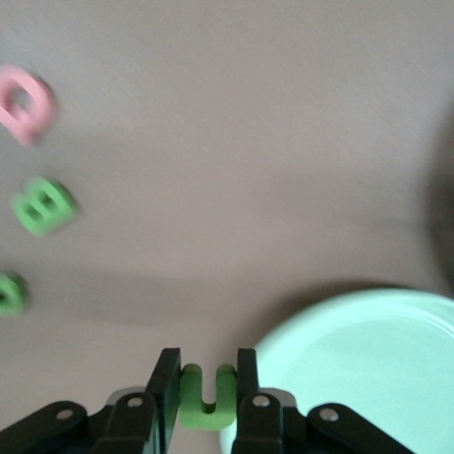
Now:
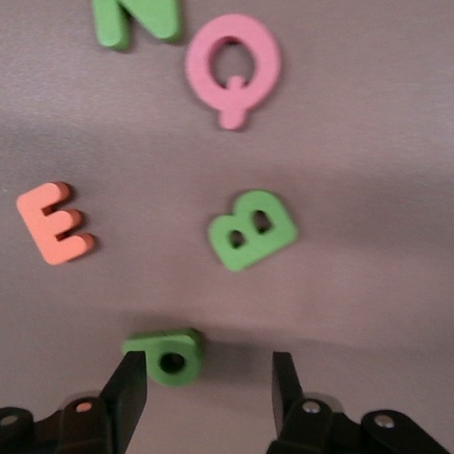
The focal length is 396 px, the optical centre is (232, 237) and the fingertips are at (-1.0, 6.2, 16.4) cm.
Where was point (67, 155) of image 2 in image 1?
out of view
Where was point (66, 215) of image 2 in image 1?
out of view
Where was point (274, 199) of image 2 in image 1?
[53, 186]
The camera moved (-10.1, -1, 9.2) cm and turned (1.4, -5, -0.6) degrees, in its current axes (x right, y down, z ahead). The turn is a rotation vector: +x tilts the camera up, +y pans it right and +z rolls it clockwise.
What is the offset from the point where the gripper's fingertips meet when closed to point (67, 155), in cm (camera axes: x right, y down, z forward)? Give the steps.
Match in image 1: out of view, so can't triangulate
Depth by eye ≈ 16.1 cm
Right of the camera = (x − centre x) × depth / focal length = (67 − 232) × 16.1 / 396 = -6.7 cm
Down from the camera = (y − centre y) × depth / focal length = (155 − 237) × 16.1 / 396 = -3.3 cm
From the fingertips = (right, down, depth) − fingertips = (-6.7, -3.3, 16.1) − (-1.0, 6.2, 16.4) = (-5.7, -9.5, -0.3) cm
Between the fingers? no
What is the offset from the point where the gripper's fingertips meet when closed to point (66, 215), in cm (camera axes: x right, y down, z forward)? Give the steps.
Match in image 1: out of view, so can't triangulate
Depth by eye ≈ 15.9 cm
Right of the camera = (x − centre x) × depth / focal length = (66 − 232) × 15.9 / 396 = -6.7 cm
Down from the camera = (y − centre y) × depth / focal length = (215 − 237) × 15.9 / 396 = -0.9 cm
From the fingertips = (right, down, depth) − fingertips = (-6.7, -0.9, 15.9) − (-1.0, 6.2, 16.4) = (-5.7, -7.1, -0.5) cm
Between the fingers? no
